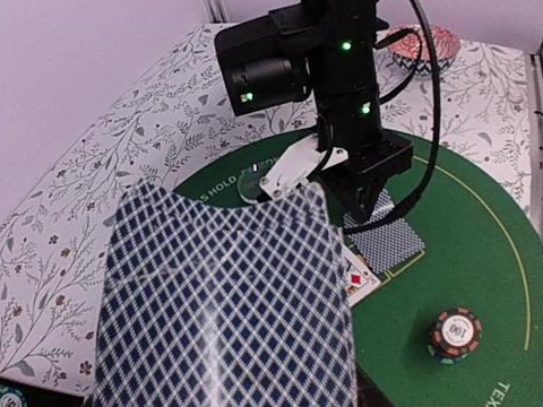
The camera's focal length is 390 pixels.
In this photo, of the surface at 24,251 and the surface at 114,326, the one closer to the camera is the surface at 114,326.
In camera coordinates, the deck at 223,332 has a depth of 77 mm.
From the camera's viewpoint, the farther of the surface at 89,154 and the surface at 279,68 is the surface at 89,154.
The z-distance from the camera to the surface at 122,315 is 75 mm.
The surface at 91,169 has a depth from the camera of 566 mm.
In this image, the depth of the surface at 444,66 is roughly 488 mm.
